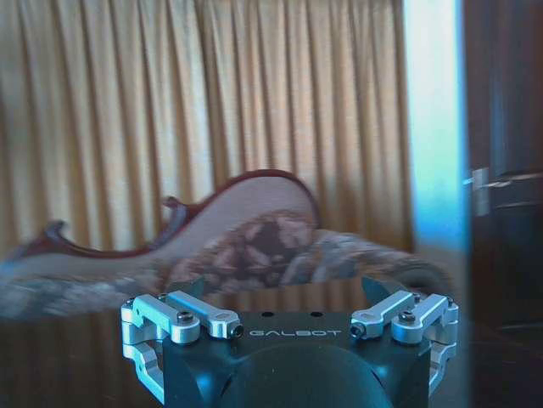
Operator: distance camera the surface at <92, 152>
[feet]
Robot: Around 7.0 ft
Operator: For the surface at <220, 286> and the surface at <71, 161>, which is farther from the camera?
Robot: The surface at <71, 161>
Operator: does the surface at <19, 283> sit further than 6 ft away from the lens
Yes or no?
Robot: No
Operator: Nearer to camera: the surface at <495, 114>, or the surface at <136, 152>?
Robot: The surface at <495, 114>
Operator: Report the depth value at the surface at <273, 59>. [feet]
Robot: Around 7.8 ft
Operator: Find the distance between the surface at <71, 161> and the surface at <273, 59>. [feet]
Robot: Around 5.0 ft
